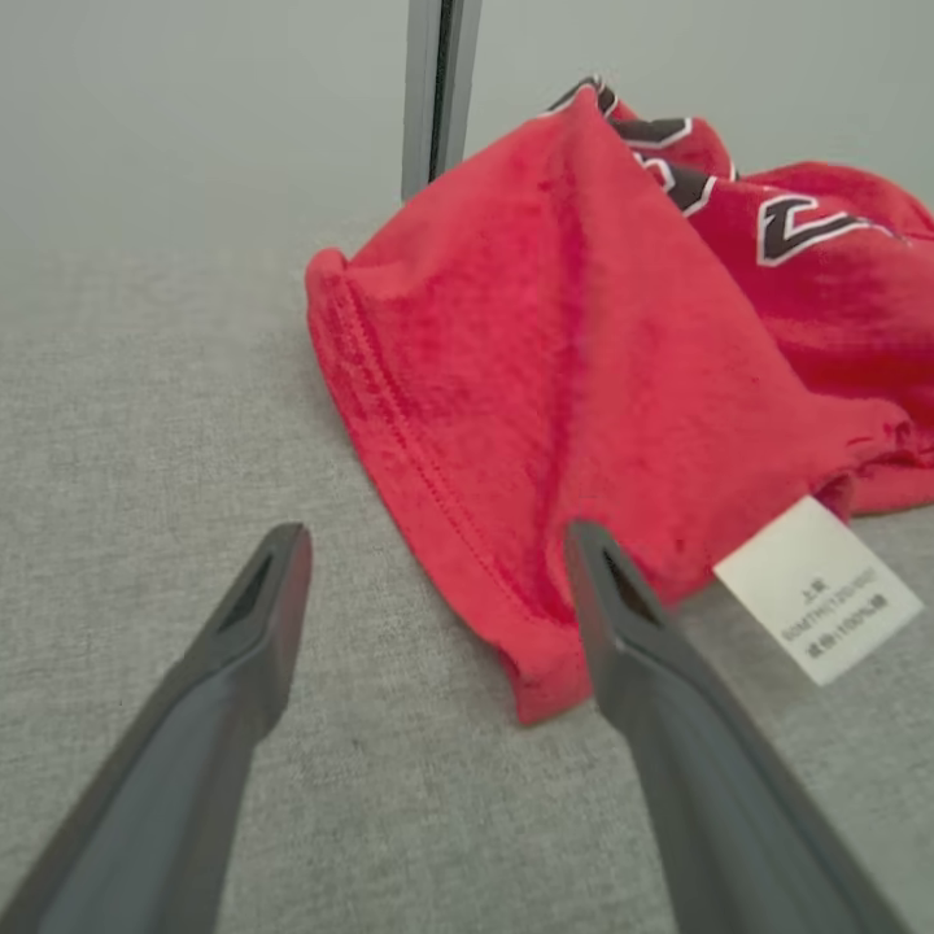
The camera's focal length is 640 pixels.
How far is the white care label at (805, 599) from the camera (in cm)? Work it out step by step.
Physical size ≈ 2.6 cm
Endpoints: (770, 632), (864, 545)
Size in pixels = √((864 − 770)² + (632 − 545)²) = 128 px
Depth = focal length × physical size / size in pixels = 640 × 2.6 / 128 = 13.0 cm
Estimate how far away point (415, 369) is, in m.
0.188
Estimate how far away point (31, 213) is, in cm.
60.2
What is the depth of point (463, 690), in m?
0.141
